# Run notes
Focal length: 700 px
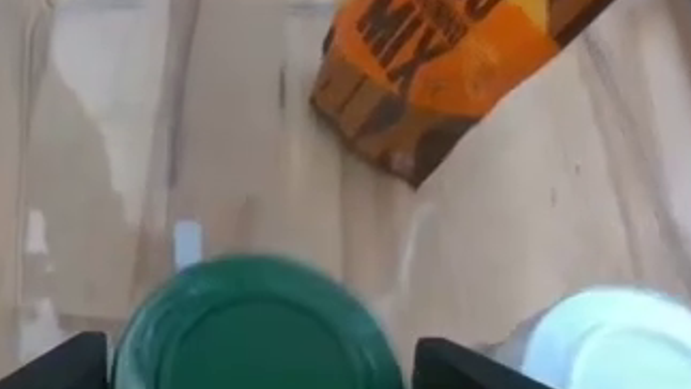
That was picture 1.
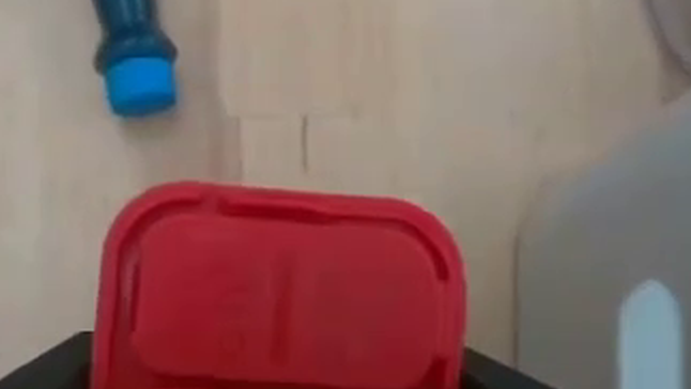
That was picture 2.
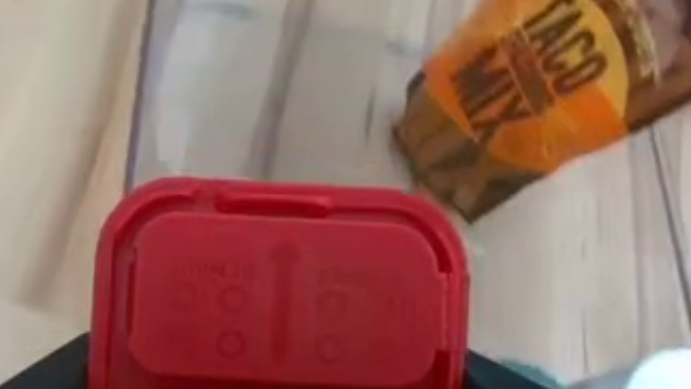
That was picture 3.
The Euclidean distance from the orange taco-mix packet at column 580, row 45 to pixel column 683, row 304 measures 6.0 inches.
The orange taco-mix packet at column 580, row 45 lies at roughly 9.8 inches from the camera.
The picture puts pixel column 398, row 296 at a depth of 3.5 inches.
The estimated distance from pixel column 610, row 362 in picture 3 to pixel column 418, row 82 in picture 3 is 5.5 inches.
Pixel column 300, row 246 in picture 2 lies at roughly 3.5 inches from the camera.
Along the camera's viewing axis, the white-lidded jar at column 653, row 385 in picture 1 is 4.9 inches out.
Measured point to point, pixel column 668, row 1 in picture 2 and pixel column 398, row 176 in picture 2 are 3.3 inches apart.
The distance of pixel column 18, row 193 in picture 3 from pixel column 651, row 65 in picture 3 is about 8.3 inches.
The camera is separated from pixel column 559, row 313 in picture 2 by 6.3 inches.
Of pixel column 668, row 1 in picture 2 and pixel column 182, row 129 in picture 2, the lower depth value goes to pixel column 182, row 129 in picture 2.
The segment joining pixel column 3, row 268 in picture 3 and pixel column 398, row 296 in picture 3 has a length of 7.1 inches.
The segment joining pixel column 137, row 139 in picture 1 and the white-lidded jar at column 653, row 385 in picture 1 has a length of 7.1 inches.
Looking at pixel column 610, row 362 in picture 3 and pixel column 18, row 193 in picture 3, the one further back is pixel column 610, row 362 in picture 3.
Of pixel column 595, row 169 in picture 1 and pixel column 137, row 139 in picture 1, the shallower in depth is pixel column 137, row 139 in picture 1.
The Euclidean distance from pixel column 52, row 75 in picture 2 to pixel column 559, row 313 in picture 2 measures 5.2 inches.
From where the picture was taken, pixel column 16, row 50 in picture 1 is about 9.7 inches away.
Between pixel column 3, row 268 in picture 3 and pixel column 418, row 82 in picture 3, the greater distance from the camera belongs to pixel column 418, row 82 in picture 3.
